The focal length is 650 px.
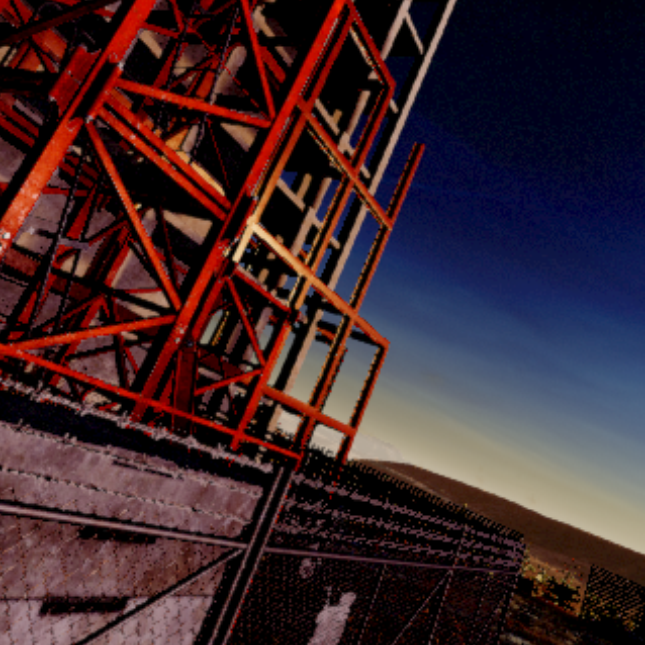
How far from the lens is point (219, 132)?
76.0 feet

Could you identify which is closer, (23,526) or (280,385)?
(23,526)

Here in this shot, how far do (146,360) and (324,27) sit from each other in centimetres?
454

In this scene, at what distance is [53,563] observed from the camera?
4666 millimetres

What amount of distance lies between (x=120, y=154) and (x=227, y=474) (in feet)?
11.8

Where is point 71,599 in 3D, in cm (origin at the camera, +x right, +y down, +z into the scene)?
(-181, 195, 509)

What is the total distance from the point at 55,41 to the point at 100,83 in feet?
27.8

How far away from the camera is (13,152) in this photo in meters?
20.5

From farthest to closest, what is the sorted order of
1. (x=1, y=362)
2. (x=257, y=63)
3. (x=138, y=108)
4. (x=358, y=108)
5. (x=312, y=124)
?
(x=358, y=108) → (x=312, y=124) → (x=138, y=108) → (x=1, y=362) → (x=257, y=63)

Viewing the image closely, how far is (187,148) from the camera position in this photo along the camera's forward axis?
68.9 feet

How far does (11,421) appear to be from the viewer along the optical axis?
162 inches

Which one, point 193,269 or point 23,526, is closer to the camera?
point 23,526

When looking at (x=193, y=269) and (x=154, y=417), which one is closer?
(x=193, y=269)

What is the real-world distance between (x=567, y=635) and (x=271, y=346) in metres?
21.2

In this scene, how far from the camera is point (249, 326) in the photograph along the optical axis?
11.7m

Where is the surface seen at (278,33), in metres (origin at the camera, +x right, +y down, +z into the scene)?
(-2.14, -13.79, 29.07)

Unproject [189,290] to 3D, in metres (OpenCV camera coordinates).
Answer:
(-1.45, -0.40, 7.09)

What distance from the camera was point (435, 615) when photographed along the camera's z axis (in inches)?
269

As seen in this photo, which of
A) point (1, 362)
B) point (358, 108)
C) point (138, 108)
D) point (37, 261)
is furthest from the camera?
point (358, 108)

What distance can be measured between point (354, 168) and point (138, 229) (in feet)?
57.7

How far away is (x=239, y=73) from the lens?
87.6ft

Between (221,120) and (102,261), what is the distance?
8165mm

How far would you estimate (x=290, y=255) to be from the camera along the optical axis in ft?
68.3
